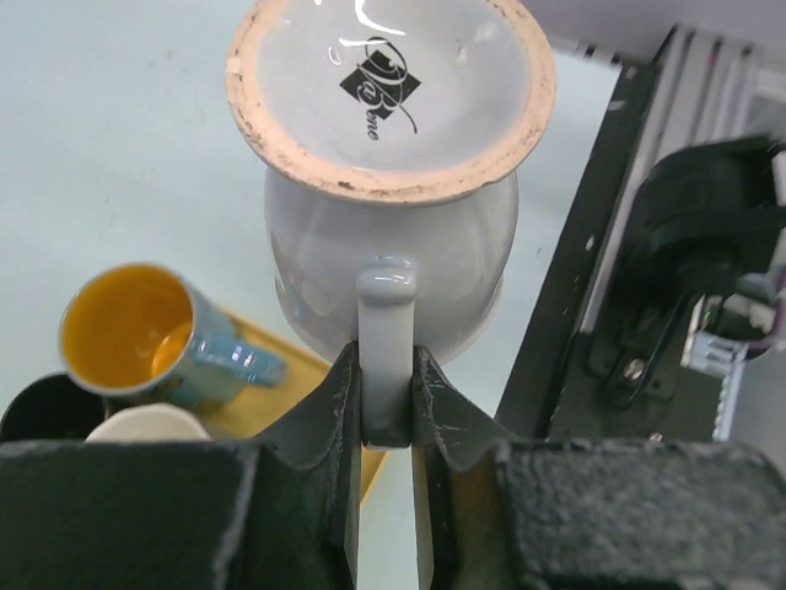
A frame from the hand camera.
The camera defines the axes x forward, y right, z up. What's the position of the handle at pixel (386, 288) relative to it in cm?
(11.2, -0.3, 0.2)
quick one: x, y, z of the black mug from the camera in cm? axes x forward, y right, z up.
(31.7, -22.9, -7.5)
